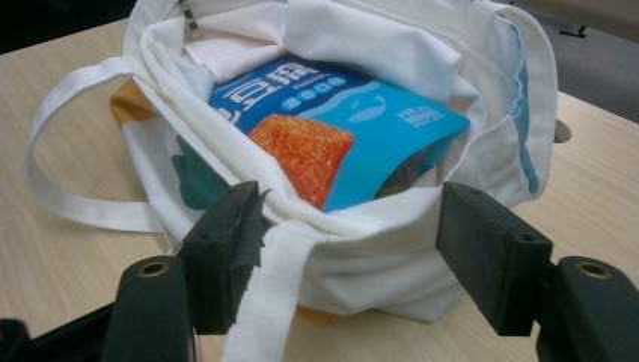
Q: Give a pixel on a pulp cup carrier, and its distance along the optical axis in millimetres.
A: not found
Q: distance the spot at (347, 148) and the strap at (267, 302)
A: 103 mm
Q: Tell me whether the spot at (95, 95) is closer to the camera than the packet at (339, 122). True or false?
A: false
